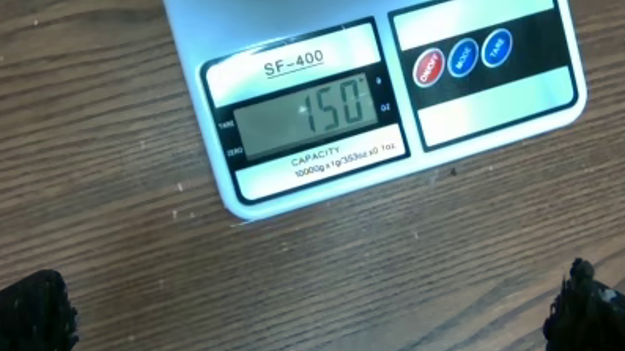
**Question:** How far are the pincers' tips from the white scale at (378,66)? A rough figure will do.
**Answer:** ~12cm

